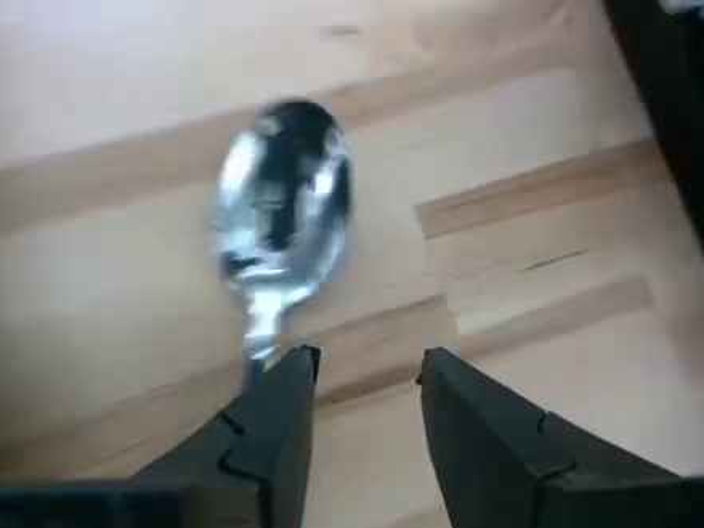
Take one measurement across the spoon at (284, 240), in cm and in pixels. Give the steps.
Real span ≈ 3.6 cm
Endpoints: (215, 232), (346, 248)
Span in the image = √((346 − 215)² + (248 − 232)²) = 132 px
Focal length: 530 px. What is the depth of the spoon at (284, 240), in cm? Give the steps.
Depth = focal length × real span ÷ span in the image = 530 × 3.6 ÷ 132 = 14.5 cm
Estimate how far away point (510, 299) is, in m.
0.157
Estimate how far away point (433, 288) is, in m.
0.155
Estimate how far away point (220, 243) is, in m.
0.141
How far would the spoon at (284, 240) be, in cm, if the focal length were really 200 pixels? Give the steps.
Depth = focal length × real span ÷ span in the image = 200 × 3.6 ÷ 132 = 5.5 cm
